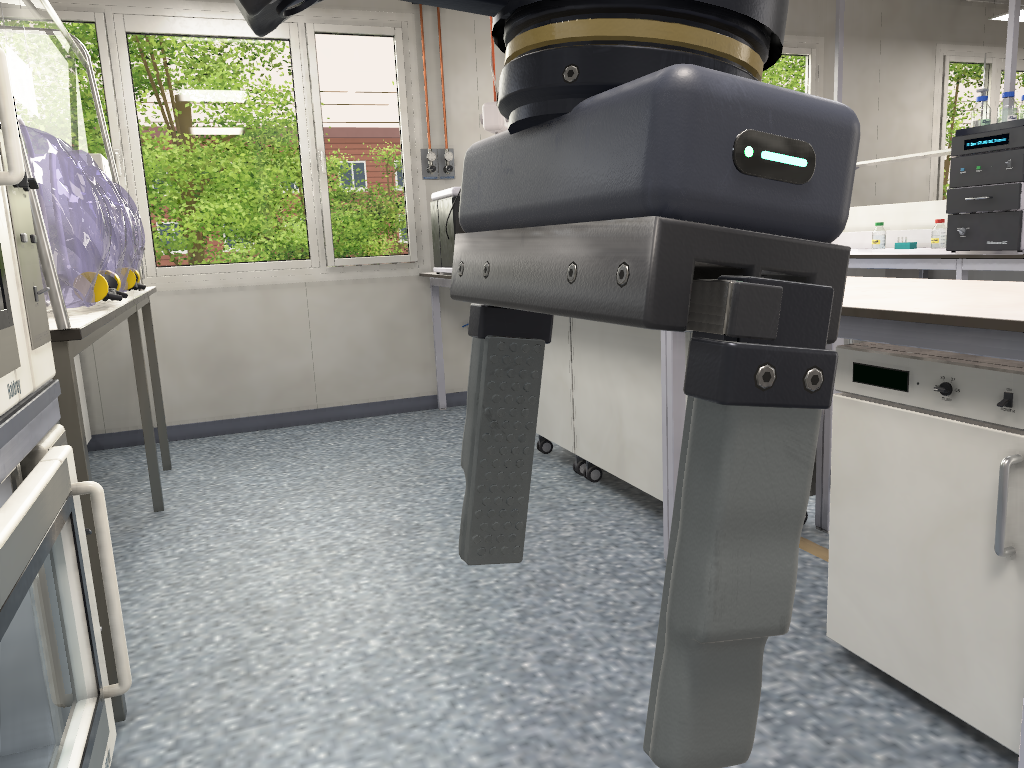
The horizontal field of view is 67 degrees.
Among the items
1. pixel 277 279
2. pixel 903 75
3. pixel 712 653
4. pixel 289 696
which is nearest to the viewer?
pixel 712 653

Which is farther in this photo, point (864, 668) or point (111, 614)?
point (864, 668)

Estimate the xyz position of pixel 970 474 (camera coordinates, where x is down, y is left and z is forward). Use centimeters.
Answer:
(17.8, -90.3, 152.9)

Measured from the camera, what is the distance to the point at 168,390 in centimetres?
456.6

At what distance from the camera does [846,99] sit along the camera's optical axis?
235.63 inches

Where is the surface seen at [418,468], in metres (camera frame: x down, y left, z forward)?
(0.413, 0.457, 3.798)

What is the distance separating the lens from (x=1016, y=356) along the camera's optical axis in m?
1.357

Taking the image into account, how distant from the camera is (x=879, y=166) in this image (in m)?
6.198

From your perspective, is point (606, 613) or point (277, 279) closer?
point (606, 613)

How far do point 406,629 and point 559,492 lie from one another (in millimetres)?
1259

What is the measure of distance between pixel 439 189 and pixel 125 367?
215.9 centimetres

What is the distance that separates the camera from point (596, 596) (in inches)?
92.54

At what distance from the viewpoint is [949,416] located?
5.188 feet

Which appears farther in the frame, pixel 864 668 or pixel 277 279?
pixel 277 279

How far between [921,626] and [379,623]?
1401mm

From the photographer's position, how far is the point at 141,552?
288.2cm

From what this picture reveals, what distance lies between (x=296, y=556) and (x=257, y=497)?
2.602 ft

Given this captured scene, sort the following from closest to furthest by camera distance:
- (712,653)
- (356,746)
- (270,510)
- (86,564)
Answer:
(712,653) → (86,564) → (356,746) → (270,510)

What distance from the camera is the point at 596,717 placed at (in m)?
1.758

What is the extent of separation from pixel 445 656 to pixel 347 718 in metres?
0.329

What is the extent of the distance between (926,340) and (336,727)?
1.512 meters

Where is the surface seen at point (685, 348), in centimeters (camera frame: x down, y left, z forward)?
(-11.7, -57.1, 255.4)

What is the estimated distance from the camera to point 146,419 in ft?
10.708
